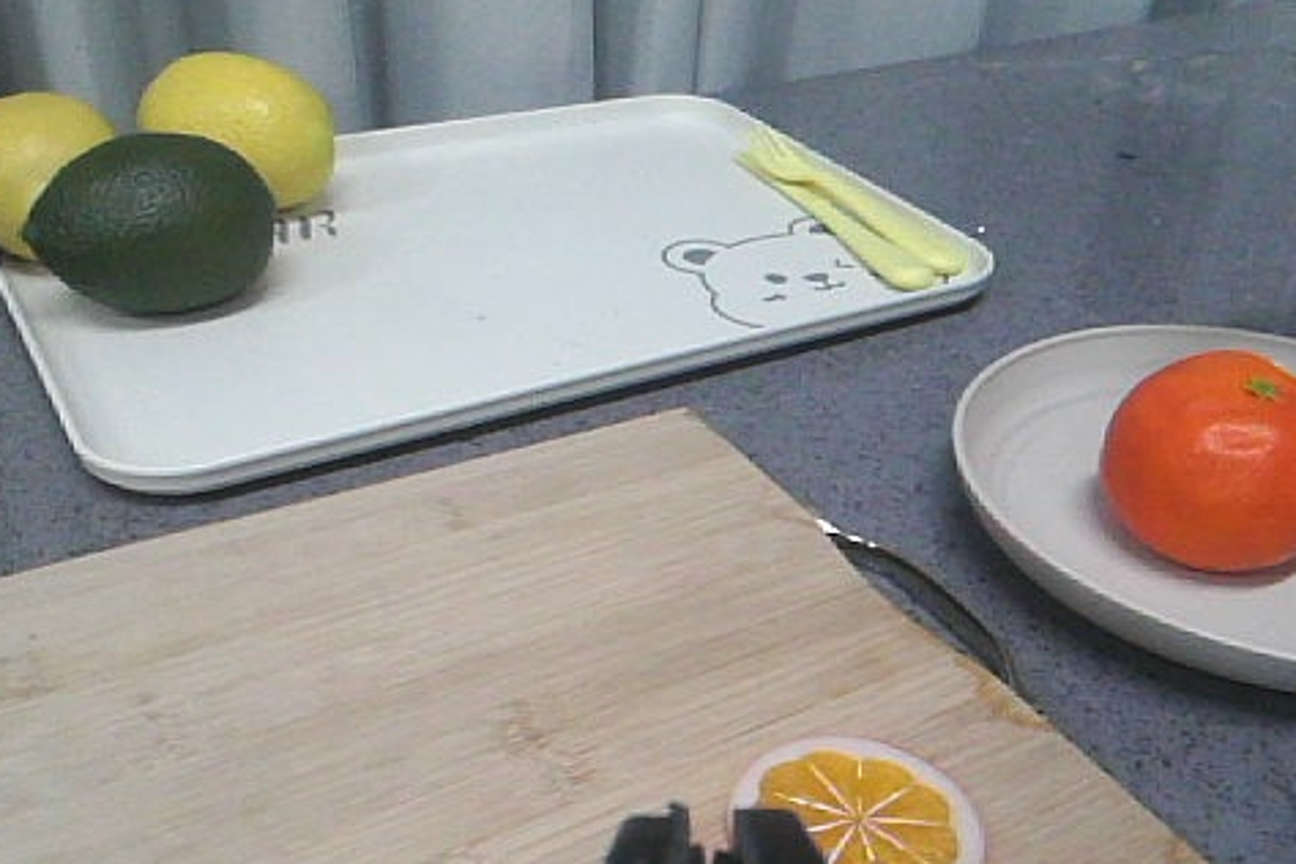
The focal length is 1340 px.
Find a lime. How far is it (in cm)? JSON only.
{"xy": [154, 225], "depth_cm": 48.1}
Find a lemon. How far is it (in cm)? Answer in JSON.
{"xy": [241, 102], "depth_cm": 56.0}
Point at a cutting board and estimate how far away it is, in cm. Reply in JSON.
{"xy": [217, 816], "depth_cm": 30.5}
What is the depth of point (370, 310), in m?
0.54
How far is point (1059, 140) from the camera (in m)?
0.76
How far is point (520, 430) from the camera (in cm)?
47.6
